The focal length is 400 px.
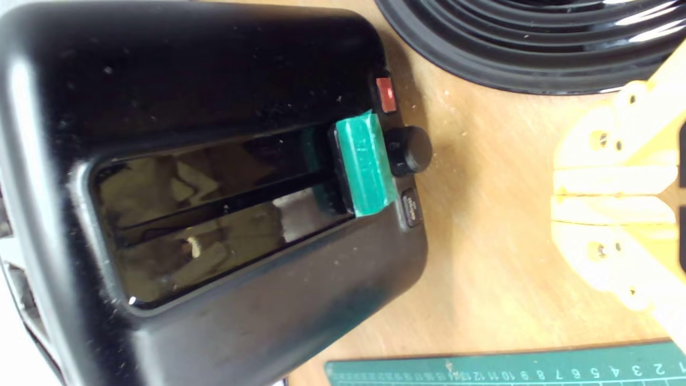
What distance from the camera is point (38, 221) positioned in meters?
0.17

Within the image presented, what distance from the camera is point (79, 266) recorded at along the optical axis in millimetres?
171

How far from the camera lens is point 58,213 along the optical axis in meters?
0.17

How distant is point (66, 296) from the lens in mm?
171

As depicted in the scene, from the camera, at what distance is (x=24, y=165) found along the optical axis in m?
0.17

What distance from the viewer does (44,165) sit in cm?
16.6

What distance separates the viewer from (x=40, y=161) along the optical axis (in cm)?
16.5

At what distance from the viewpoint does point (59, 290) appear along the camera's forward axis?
0.559ft

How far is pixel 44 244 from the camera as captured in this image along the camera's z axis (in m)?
0.17
